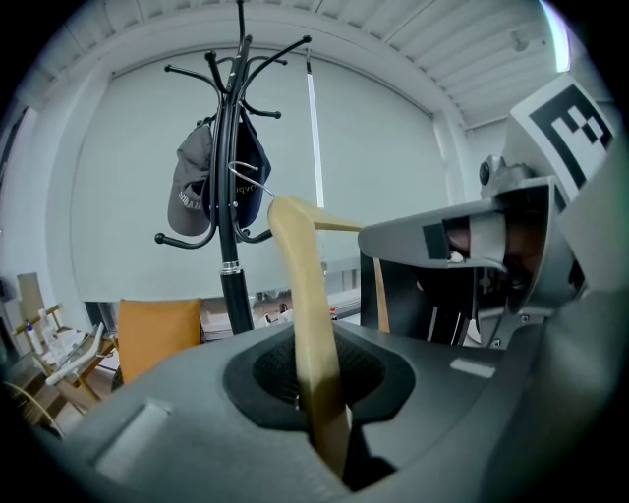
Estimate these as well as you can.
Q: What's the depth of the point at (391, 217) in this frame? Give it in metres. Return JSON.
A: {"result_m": 1.031}
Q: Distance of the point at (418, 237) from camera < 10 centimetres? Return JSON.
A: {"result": true}
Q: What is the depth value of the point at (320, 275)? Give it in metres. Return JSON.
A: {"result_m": 0.105}
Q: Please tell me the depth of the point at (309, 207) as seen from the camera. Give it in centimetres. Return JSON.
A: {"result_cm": 15.2}
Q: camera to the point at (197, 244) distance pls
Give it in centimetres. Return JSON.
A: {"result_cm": 24.1}
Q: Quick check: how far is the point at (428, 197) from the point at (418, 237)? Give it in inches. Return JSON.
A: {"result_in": 65.5}
